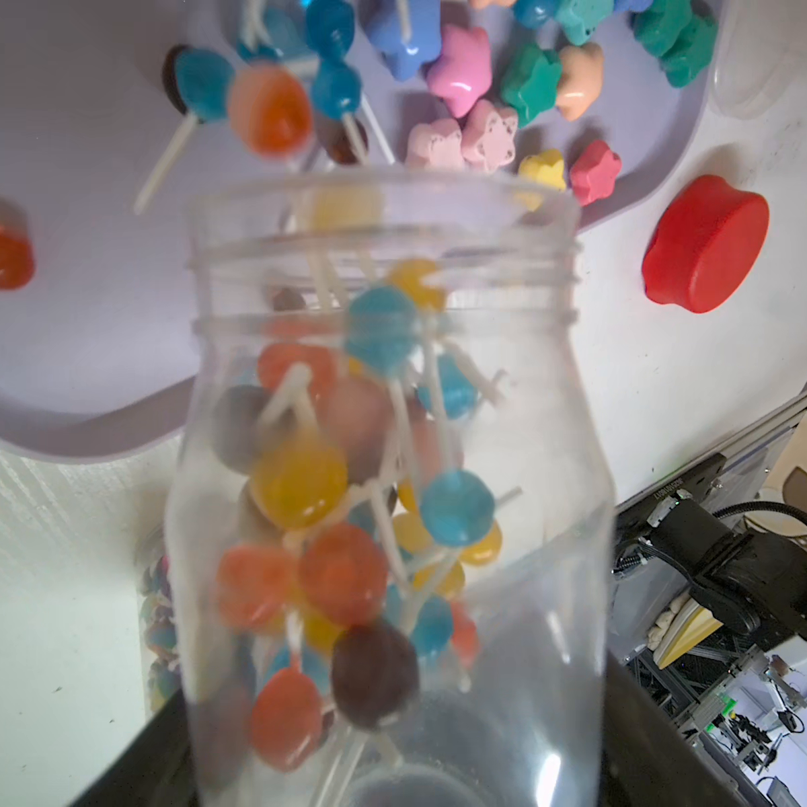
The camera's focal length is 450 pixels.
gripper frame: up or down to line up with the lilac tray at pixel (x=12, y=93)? up
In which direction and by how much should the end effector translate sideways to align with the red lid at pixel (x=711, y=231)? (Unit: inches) right: 6.3
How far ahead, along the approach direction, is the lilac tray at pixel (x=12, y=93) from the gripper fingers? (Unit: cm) 6.5
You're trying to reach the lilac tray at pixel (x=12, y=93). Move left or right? left
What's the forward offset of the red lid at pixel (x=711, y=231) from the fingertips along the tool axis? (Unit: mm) 193
